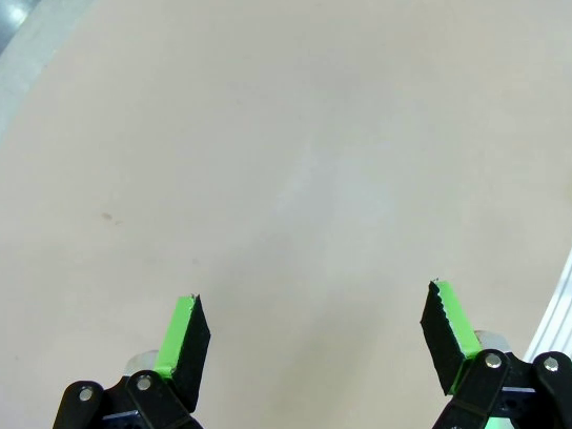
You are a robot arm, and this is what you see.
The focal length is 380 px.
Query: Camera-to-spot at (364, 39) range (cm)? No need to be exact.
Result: The depth is 35 cm.
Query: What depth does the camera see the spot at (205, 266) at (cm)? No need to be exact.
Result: Around 33 cm.
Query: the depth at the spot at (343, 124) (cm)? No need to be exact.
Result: The spot at (343, 124) sits about 34 cm away.
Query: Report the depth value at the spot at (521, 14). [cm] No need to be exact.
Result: Maybe 36 cm.
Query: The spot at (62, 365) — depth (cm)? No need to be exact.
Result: 32 cm or so.
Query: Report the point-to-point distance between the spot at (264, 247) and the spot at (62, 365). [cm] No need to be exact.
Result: Close to 24 cm.
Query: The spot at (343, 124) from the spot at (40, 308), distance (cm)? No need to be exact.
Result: Looks like 35 cm.
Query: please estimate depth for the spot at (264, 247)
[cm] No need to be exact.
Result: Its depth is about 33 cm.
